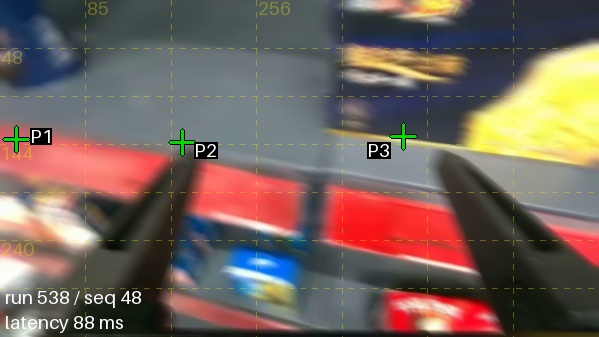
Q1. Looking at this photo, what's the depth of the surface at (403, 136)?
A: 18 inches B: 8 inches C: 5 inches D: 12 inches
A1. B: 8 inches

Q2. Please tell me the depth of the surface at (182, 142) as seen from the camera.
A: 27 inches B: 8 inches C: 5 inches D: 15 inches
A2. B: 8 inches

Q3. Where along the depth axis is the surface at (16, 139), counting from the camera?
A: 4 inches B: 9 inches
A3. B: 9 inches

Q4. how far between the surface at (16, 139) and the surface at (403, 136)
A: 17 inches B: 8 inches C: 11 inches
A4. C: 11 inches

